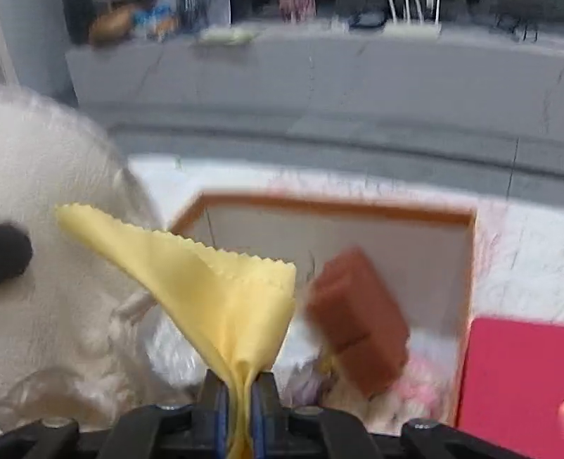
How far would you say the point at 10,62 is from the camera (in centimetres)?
224.8

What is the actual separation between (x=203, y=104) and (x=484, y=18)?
115.1 cm

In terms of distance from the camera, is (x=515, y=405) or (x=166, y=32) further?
(x=166, y=32)

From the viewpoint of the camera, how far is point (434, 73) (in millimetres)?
1614

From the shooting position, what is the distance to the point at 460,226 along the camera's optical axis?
34.7cm

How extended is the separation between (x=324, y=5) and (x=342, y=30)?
0.247m

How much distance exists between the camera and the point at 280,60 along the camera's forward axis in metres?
1.846

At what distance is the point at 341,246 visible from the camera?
394 millimetres

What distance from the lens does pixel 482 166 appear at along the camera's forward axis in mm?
1461

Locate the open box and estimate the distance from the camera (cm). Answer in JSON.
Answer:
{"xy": [392, 236], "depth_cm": 37.3}

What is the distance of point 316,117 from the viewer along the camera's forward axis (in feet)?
6.163

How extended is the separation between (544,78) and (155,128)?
1.429m

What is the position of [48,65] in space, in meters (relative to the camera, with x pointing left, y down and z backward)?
(1.182, -0.858, -2.437)

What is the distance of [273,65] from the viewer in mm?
1875

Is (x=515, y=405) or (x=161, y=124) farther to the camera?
(x=161, y=124)

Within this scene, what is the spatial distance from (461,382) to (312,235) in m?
0.194

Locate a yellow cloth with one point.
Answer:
[209,285]

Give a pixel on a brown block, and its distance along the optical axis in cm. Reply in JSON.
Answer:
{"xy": [360, 320], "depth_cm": 27.9}

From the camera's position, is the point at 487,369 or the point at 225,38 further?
the point at 225,38

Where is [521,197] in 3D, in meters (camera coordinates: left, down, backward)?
(-0.633, -0.091, -1.295)
